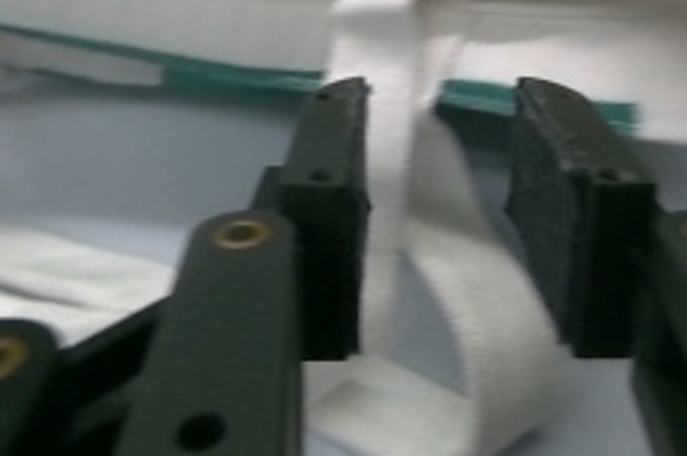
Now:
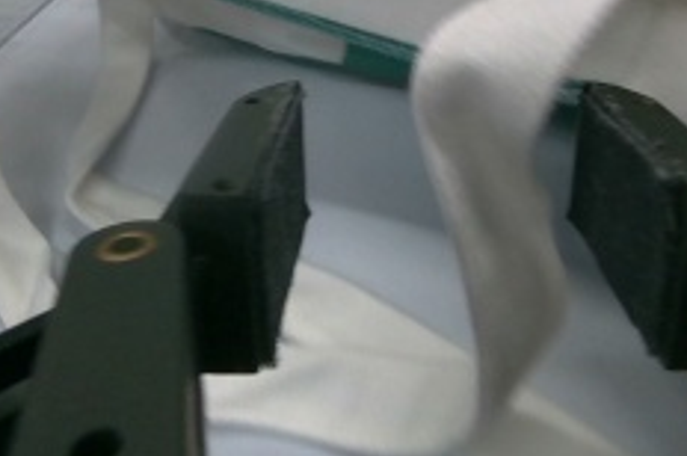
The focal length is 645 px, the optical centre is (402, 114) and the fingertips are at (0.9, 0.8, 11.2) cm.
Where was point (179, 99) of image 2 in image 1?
[11, 131]
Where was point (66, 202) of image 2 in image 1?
out of view
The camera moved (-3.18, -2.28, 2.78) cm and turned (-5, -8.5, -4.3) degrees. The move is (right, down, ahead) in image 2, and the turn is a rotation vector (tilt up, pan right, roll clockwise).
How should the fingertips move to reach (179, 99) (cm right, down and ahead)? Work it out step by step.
In image 1: (11, 131)
Lens distortion: small
Corrected for the turn = (11, 131) rotated by (5, 8.5, 4.3) degrees = (133, 52)
Disparity in y = 52 − 99 = -47 px
Pixels from centre = 52 − 114 = -62 px
Depth = (focal length × move down − pixels from centre × move ahead) / disparity = (645 × (-2.28) − (-62) × 2.78) / (-47) = (-1470.6 − (-172.36)) / (-47) = -1298.24 / (-47) = 27.6 cm
Right of the camera = (x − centre x) × depth / focal length = (179 − 402) × 27.6 / 645 = -9.5 cm
Down from the camera = (y − centre y) × depth / focal length = (99 − 114) × 27.6 / 645 = -0.6 cm
From the fingertips = (right, down, depth) − fingertips = (-9.5, -0.6, 27.6) − (0.9, 0.8, 11.2) = (-10.4, -1.4, 16.4) cm
Between the fingers? no
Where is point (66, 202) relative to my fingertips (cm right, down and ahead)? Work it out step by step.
In image 1: out of view, so can't triangulate
Depth by eye ≈ 23.1 cm
Right of the camera = (x − centre x) × depth / focal length = (66 − 402) × 23.1 / 645 = -12.0 cm
Down from the camera = (y − centre y) × depth / focal length = (202 − 114) × 23.1 / 645 = 3.2 cm
From the fingertips = (right, down, depth) − fingertips = (-12.0, 3.2, 23.1) − (0.9, 0.8, 11.2) = (-12.9, 2.4, 11.9) cm
Between the fingers? no
